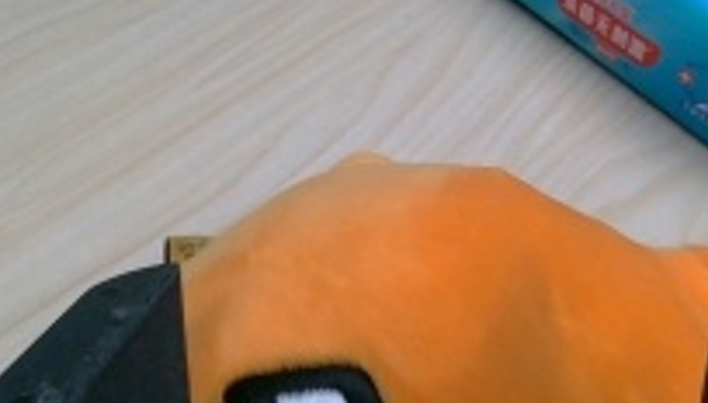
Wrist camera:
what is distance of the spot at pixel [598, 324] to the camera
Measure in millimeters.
roughly 129 mm
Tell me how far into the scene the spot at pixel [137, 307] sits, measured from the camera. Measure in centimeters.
roughly 8.2 cm
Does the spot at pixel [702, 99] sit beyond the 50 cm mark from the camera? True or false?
false
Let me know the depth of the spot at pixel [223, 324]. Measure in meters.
roughly 0.106 m
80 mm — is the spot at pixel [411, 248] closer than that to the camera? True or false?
false
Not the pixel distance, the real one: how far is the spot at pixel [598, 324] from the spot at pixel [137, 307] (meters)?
roughly 0.082 m
